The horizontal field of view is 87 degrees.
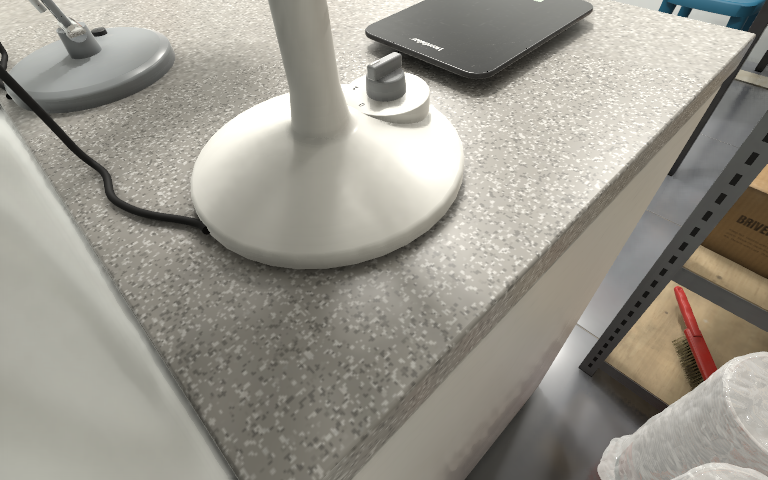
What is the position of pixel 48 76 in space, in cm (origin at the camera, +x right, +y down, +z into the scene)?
(-34.3, -16.7, 41.6)

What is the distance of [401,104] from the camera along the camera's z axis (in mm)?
313

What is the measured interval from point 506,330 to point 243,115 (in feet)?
0.920

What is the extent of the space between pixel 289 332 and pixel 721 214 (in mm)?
712

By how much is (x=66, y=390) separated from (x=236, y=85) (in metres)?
0.391

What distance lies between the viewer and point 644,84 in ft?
1.246

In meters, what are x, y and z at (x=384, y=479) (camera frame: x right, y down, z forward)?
(0.000, 0.165, 0.279)

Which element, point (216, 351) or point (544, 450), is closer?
point (216, 351)

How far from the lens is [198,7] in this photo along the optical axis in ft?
1.889

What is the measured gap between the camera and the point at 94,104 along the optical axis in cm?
40.6

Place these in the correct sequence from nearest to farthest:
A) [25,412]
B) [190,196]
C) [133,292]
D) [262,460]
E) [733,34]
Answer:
[25,412] → [262,460] → [133,292] → [190,196] → [733,34]

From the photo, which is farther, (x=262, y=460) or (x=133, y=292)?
(x=133, y=292)

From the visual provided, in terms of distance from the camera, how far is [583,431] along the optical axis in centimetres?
102.4

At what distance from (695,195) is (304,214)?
1774 millimetres

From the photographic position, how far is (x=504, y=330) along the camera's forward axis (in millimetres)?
302

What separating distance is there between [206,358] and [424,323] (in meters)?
0.122

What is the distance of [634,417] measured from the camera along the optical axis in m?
1.039

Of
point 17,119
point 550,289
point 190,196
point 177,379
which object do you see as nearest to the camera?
point 177,379

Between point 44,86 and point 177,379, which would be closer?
point 177,379

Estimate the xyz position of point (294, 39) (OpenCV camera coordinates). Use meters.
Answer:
(-0.052, -0.116, 0.236)

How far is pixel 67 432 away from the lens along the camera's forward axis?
80 mm

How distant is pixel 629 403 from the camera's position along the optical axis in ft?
3.483

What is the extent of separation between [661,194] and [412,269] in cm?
166.8
